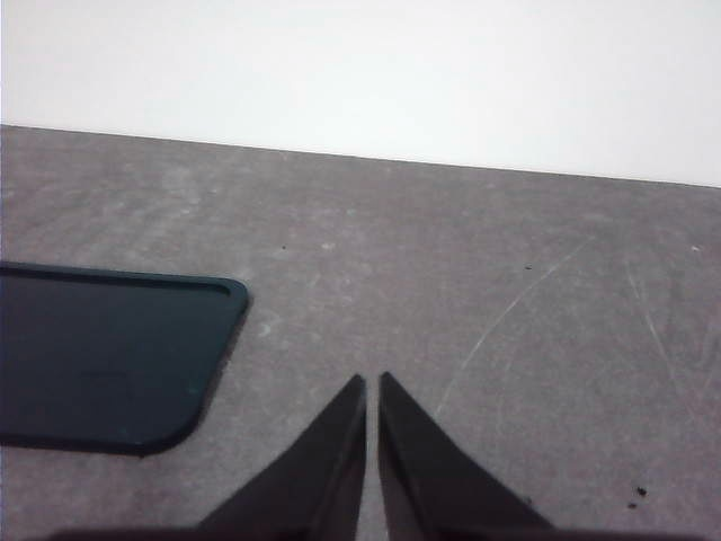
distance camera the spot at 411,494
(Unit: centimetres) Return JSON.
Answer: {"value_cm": 8.0}
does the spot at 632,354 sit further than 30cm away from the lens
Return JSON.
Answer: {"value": true}
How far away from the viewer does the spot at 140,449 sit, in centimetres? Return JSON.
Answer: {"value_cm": 25.9}
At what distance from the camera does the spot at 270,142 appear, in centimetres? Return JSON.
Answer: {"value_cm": 71.6}
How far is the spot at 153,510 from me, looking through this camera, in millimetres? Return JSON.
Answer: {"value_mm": 234}
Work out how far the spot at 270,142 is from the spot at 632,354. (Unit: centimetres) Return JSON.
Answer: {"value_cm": 53.5}
